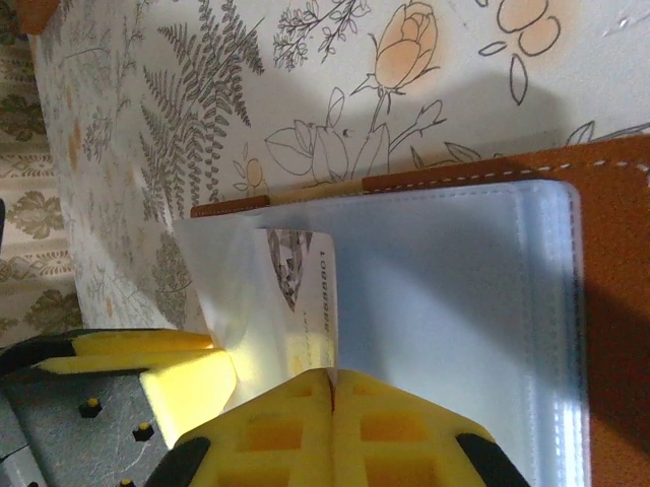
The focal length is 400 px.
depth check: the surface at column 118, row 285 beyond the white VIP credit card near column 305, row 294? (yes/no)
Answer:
Yes
